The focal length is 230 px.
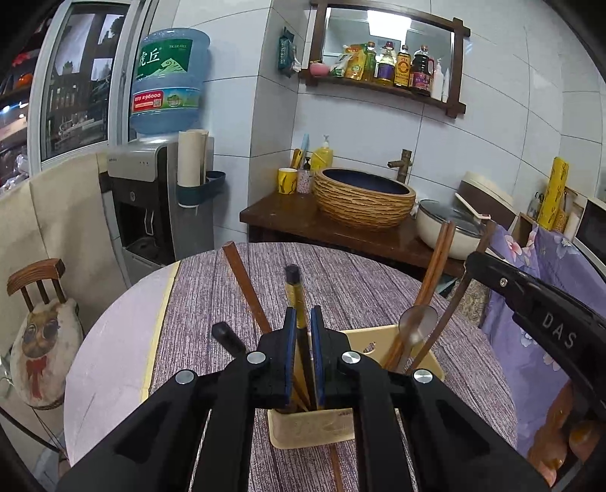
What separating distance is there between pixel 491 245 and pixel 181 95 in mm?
1112

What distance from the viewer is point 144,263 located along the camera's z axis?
727 mm

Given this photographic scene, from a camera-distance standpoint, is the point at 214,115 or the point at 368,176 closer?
the point at 214,115

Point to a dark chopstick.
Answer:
(293, 291)

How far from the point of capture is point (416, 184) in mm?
970

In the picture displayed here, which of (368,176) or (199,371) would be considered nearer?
(199,371)

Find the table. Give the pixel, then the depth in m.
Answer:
(189,315), 0.356 m

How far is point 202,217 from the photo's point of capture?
0.818 m

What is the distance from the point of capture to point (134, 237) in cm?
76.6

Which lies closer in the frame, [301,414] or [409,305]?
[301,414]

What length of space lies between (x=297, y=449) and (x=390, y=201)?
26.08 inches

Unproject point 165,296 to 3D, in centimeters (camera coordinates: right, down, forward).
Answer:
(-26.2, 8.1, 38.1)

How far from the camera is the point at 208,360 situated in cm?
29.2

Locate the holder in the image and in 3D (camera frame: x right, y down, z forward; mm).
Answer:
[314,432], at (9, 156, 160)

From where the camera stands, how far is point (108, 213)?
26.02 inches

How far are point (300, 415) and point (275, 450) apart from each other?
0.500 ft

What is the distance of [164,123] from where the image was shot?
552mm

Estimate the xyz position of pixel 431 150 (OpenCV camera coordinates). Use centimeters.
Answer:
(58.4, -47.6, 87.3)

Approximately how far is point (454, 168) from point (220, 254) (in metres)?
1.050

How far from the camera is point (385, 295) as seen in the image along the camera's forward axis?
47.5 centimetres
